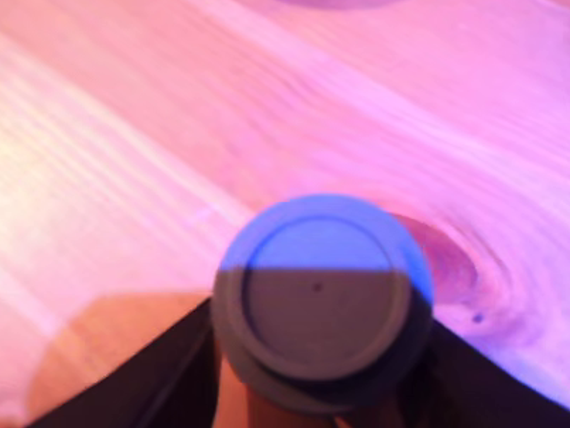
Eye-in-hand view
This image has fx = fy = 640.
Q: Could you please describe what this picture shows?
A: The picture shows a dark, round-topped object between dark gripper fingers, above a wood-grain surface lit in pink and purple tones.
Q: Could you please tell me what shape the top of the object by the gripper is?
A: It is round.
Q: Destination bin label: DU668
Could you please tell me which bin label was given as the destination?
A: DU668
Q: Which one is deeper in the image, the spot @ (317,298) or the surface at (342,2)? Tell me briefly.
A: Farther: the surface at (342,2)
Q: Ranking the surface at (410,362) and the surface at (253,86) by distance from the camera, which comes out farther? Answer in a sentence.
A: The farther one is the surface at (253,86).
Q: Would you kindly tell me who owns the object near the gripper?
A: Sorry, I can't tell from the photo.
